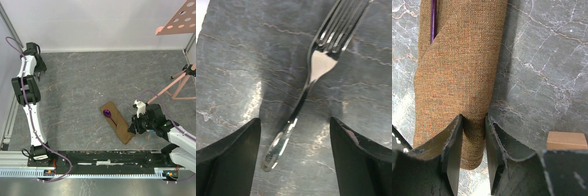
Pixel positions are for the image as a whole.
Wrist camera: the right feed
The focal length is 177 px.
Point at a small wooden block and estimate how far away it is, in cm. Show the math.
Pixel: (566, 140)
Edges: (547, 140), (586, 140)
Apparent size = 586 − 547 = 39 px
Real size ≈ 2.6 cm
Distance = focal length × real size ÷ apparent size = 177 × 2.6 ÷ 39 = 11.8 cm
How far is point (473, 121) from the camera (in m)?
0.140
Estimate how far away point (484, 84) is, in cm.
13.1
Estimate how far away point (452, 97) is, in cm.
14.1
